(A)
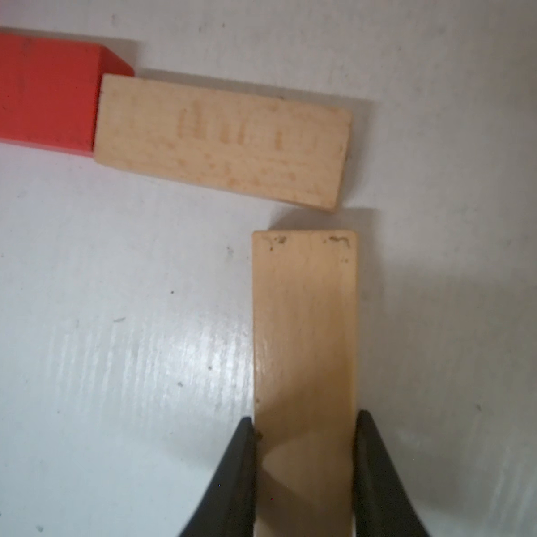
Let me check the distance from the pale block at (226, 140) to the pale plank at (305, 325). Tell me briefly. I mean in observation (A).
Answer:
My estimate is 5.3cm.
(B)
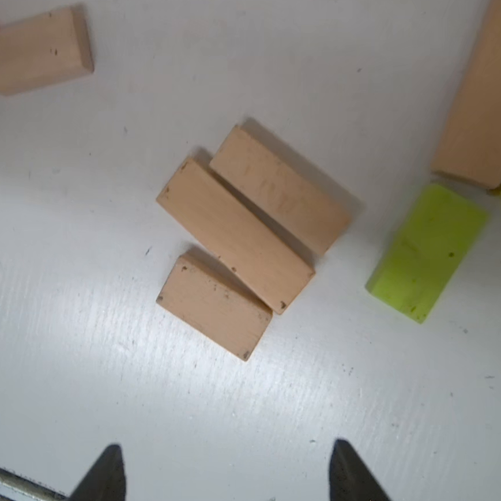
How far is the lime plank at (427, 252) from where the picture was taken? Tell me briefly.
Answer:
Roughly 19.4cm.
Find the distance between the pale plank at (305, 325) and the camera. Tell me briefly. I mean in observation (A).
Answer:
About 8.1cm from the camera.
